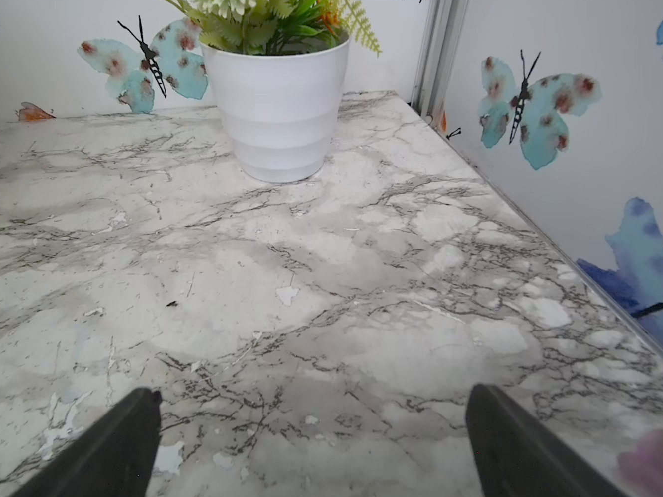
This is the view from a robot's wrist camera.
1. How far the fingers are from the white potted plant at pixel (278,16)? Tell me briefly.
The distance from the fingertips to the white potted plant at pixel (278,16) is 232 millimetres.
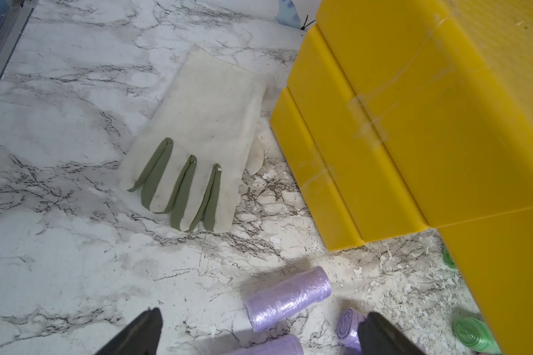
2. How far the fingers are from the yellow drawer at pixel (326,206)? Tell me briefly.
The distance from the fingertips to the yellow drawer at pixel (326,206) is 196 millimetres.
